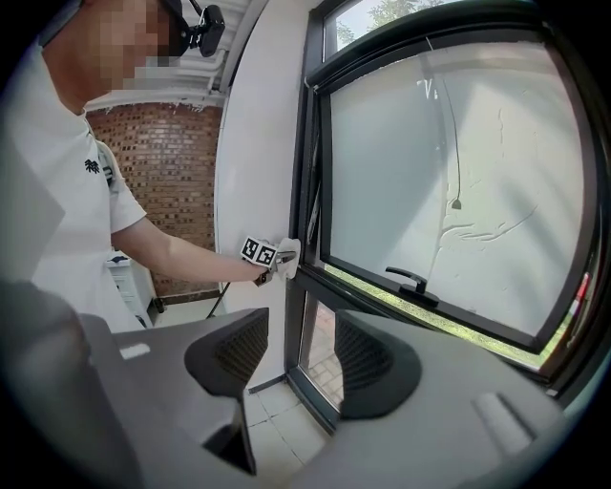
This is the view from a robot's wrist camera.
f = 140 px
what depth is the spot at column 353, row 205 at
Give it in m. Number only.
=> 0.501
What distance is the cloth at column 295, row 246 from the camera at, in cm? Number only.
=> 54.5
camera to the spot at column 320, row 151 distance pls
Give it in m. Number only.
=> 0.507
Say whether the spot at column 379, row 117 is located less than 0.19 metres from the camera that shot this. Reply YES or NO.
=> NO
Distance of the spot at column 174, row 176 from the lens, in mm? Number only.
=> 1151
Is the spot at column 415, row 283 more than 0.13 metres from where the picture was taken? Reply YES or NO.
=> YES
